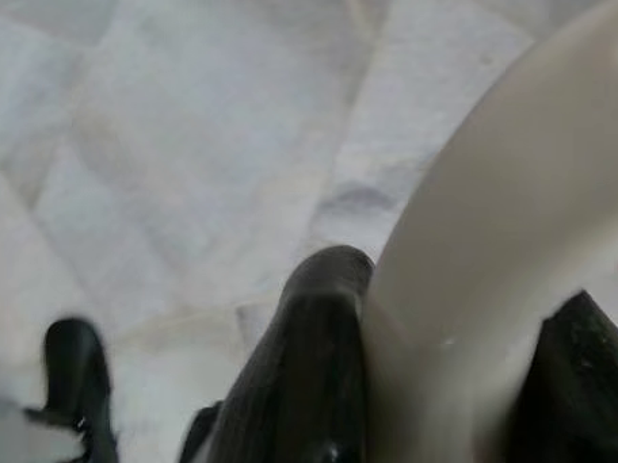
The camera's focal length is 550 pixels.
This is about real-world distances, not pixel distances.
<question>what is distance between pixel (39, 280) and pixel (134, 424)</question>
<answer>Looks like 215 mm.</answer>
<question>what is distance between pixel (487, 41) and pixel (384, 349)</question>
<answer>Looks like 675 mm.</answer>
<question>what is distance between pixel (119, 64) and pixel (0, 214)</question>
<answer>Looks like 243 mm.</answer>
<question>How far does the camera sit from pixel (134, 424)?</question>
<answer>About 686 mm from the camera.</answer>
<question>depth of pixel (384, 349)</question>
<answer>Around 62 mm.</answer>
